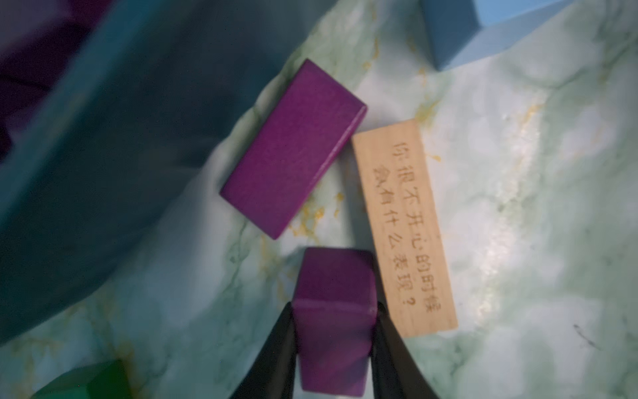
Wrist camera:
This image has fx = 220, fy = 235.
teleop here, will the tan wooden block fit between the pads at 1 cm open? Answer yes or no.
No.
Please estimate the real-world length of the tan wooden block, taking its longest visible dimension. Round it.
7 cm.
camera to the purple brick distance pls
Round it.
9 cm.
